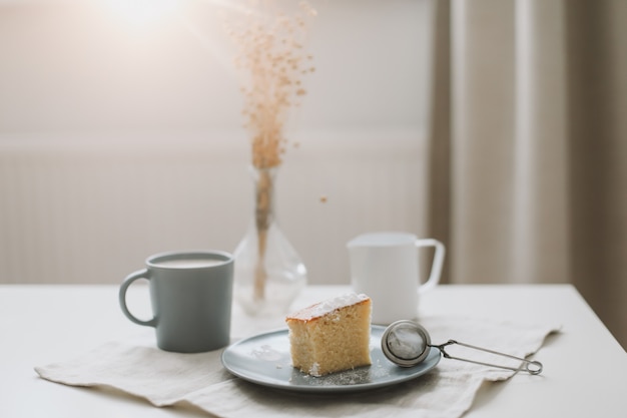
Estimate the distance from the camera to the gray ceramic plate at <280, 373>. Give it in m.
=> 1.09 metres
The slice of cake at <332, 335> or the white mug at <392, 273>: which one is farther away from the camera?
=> The white mug
Tell me the distance from the viewpoint to the glass vase at <266, 257>. Give it in m.
=> 1.37 metres
Could you estimate how far the gray mug at <187, 299> is from the camera, in m?
=> 1.20 metres
Looking at this photo, what's the depth of point <184, 275>, in m?
=> 1.20 metres
